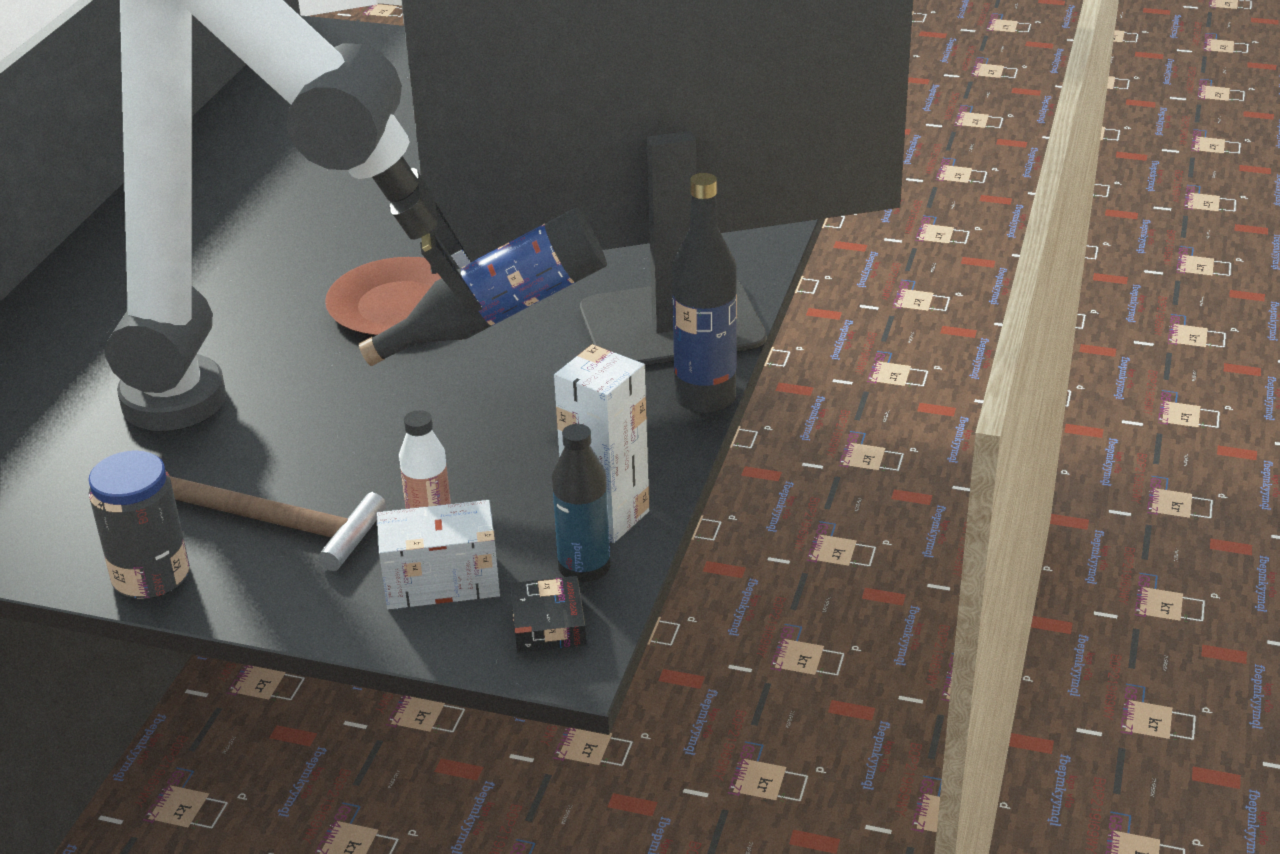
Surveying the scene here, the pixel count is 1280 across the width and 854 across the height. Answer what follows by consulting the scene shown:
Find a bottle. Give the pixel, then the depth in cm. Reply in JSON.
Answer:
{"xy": [498, 286], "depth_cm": 213.6}

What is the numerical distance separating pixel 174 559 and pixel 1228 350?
2.559 meters

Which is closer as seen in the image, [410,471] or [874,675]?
[410,471]

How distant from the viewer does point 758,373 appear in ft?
7.824

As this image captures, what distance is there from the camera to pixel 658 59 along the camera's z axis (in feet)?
7.280

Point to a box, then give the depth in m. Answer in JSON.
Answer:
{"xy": [548, 614], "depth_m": 1.958}

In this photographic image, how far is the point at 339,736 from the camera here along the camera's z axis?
10.080ft

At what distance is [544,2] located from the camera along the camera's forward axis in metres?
2.145

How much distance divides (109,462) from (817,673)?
1496mm

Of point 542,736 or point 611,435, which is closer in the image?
point 611,435

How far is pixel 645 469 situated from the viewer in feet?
6.879

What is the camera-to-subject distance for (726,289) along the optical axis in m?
2.196

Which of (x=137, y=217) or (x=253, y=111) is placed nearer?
(x=137, y=217)

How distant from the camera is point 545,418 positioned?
90.08 inches

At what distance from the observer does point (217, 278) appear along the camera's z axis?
101.24 inches

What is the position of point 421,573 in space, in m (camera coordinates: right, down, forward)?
(-0.232, 0.155, 1.992)

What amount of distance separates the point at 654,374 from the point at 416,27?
0.525 m

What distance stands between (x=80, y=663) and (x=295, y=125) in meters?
1.241

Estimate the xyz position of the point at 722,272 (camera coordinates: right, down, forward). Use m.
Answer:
(0.096, -0.180, 2.182)
